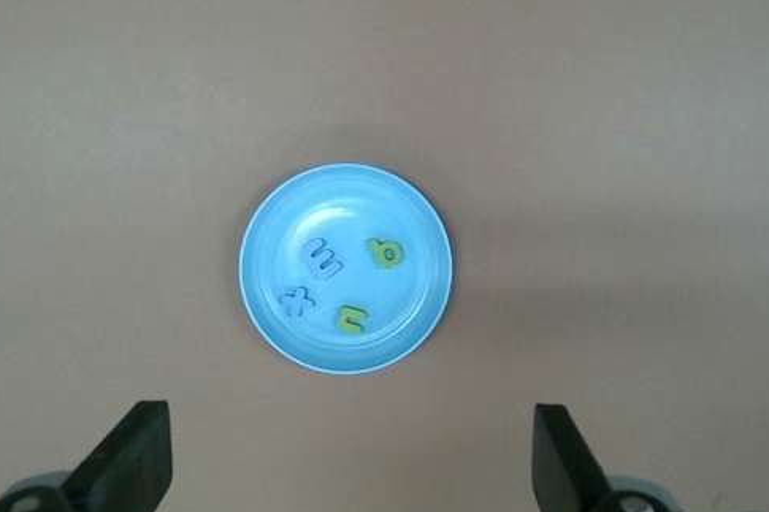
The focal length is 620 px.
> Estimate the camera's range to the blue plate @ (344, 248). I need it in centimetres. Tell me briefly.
The blue plate @ (344, 248) is at a depth of 59.6 cm.
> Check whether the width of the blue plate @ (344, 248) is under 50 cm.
yes
